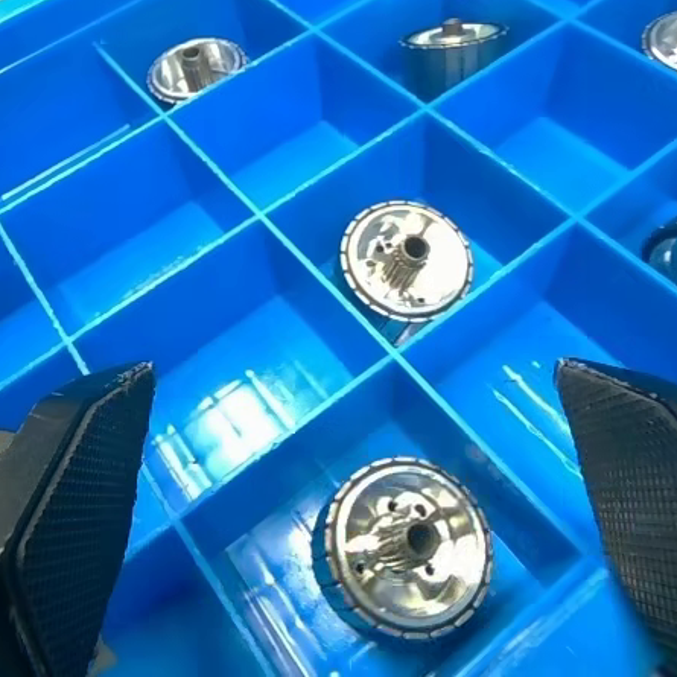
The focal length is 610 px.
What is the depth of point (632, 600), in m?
0.081
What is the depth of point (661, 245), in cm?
14.8
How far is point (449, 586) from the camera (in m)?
0.113
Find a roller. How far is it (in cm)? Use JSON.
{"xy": [403, 545], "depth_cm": 11.7}
